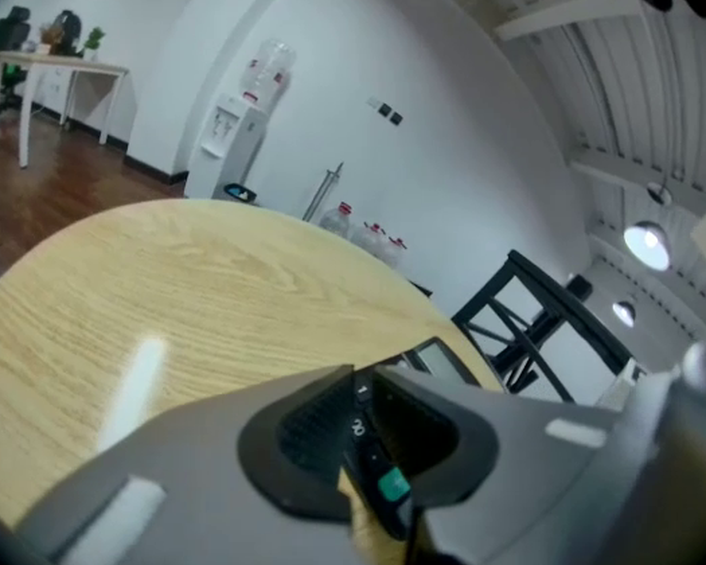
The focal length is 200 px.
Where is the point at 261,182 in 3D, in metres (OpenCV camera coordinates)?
(-0.733, -0.794, 1.422)

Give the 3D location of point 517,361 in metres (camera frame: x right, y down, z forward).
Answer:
(1.161, 0.578, 1.166)

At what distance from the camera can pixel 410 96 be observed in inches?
44.53

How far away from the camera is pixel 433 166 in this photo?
58.47 inches

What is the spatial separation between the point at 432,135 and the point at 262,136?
52.03 inches

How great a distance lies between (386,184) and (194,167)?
56.87 inches

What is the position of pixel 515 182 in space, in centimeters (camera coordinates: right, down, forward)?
(166.1, -99.7, 157.9)

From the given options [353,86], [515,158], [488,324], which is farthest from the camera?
[488,324]

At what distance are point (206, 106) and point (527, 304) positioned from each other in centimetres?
452.2

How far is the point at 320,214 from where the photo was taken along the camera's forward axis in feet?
5.43

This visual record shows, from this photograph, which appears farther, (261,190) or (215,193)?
(261,190)

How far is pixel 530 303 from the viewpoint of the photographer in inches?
105.38

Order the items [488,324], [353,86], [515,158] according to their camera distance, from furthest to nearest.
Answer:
[488,324], [515,158], [353,86]

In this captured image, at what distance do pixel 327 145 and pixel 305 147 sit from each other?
0.536ft

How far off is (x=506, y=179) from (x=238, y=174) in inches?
93.75

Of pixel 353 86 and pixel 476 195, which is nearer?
pixel 353 86

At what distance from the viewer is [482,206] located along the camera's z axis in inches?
68.09

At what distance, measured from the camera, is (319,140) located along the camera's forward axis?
1296mm

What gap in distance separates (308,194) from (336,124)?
1.931 feet

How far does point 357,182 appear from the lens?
1.52 meters

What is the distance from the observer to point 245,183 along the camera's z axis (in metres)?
1.40

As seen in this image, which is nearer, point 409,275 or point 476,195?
point 476,195

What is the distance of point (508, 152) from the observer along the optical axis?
4.589ft
